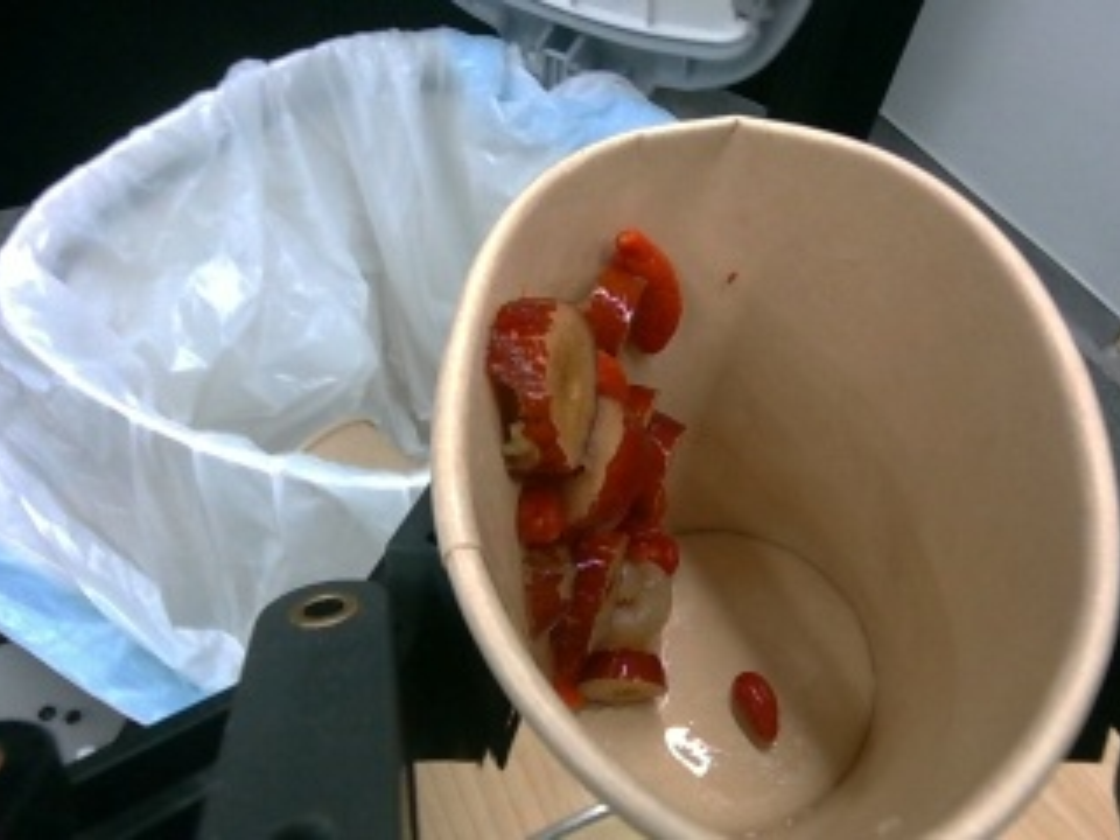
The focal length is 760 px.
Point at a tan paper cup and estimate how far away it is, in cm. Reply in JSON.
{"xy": [894, 488], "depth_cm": 12.7}
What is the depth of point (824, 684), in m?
0.14
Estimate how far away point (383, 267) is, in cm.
35.3
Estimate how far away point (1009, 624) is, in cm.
8.4
